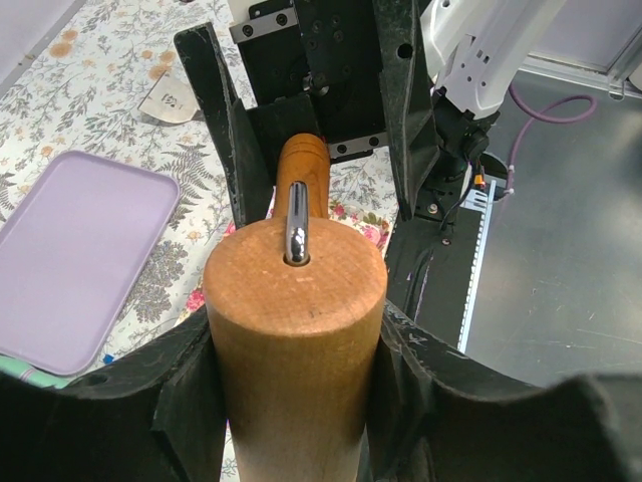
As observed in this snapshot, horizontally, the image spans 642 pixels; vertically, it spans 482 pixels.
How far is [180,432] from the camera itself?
7.1cm

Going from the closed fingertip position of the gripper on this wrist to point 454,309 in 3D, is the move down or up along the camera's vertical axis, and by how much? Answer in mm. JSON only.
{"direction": "down", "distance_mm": 70}

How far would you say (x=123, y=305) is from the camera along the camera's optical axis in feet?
1.853

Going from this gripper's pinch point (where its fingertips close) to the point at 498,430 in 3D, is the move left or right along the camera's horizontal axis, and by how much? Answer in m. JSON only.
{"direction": "right", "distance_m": 0.025}

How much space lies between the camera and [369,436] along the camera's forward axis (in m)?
0.125

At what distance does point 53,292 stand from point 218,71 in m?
0.487

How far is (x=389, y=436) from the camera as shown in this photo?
0.093m

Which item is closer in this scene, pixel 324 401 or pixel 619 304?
pixel 324 401

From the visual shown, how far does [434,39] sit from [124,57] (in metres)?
0.641

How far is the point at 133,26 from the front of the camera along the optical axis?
31.93 inches

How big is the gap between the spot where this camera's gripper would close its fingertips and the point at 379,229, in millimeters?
485

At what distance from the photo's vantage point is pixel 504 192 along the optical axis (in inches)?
25.87

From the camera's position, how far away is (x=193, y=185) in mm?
653

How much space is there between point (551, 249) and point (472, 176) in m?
0.153

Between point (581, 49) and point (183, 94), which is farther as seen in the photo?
point (581, 49)

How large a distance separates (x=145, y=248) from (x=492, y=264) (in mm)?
486

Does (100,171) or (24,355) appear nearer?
(24,355)

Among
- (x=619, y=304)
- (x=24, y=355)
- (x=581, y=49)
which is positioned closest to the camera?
(x=24, y=355)

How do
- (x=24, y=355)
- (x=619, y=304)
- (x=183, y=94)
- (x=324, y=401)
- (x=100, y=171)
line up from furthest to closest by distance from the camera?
1. (x=183, y=94)
2. (x=100, y=171)
3. (x=619, y=304)
4. (x=24, y=355)
5. (x=324, y=401)

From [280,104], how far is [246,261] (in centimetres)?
18.2

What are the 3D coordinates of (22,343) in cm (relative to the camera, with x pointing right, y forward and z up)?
(-38.2, 53.5, -13.2)

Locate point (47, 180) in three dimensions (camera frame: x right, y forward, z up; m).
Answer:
(-0.421, 0.649, 0.093)

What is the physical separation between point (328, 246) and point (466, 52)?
0.481 meters

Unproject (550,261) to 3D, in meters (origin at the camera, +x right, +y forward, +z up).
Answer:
(0.320, 0.609, -0.029)

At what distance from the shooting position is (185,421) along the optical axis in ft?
0.242

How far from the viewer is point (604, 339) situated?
0.561m

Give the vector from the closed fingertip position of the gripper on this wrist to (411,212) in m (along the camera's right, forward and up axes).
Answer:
(0.046, 0.043, 0.033)
